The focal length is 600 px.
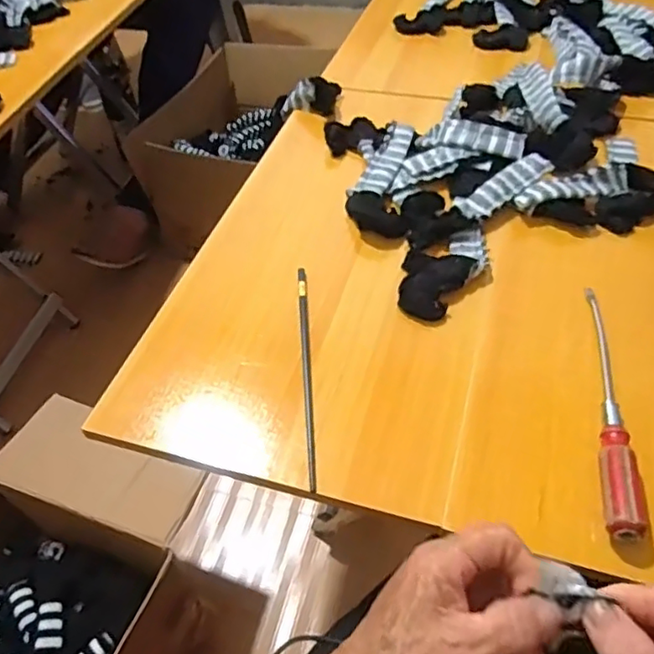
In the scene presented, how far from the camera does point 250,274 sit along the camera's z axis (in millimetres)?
603

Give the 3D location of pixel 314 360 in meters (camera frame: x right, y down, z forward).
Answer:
(-0.011, 0.029, 0.529)

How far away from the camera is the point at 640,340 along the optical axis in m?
0.523

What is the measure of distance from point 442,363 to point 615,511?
17.6 cm

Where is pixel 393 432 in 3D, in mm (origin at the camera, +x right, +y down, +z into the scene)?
(53, 84, 477)

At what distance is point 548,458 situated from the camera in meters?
0.450

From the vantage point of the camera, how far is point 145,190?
134.5cm

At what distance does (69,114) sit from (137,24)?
1.118 ft

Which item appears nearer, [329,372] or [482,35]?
[329,372]

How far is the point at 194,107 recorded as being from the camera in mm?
1466

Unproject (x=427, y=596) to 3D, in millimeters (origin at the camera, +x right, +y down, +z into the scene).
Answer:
(49, 132, 293)

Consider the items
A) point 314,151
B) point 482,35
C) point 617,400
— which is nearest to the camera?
point 617,400

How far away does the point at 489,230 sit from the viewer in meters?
0.634

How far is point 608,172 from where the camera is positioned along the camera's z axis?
0.647 meters

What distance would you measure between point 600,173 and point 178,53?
1.265 m

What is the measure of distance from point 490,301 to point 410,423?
0.157 meters

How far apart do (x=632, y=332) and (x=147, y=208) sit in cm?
111.5

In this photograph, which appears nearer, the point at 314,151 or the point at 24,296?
the point at 314,151

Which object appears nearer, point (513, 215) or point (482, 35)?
point (513, 215)

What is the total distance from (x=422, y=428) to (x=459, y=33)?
0.731 m

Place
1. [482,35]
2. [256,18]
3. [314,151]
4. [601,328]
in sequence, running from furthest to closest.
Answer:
[256,18] → [482,35] → [314,151] → [601,328]

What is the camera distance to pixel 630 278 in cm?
57.5

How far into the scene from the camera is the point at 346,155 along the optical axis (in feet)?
2.440
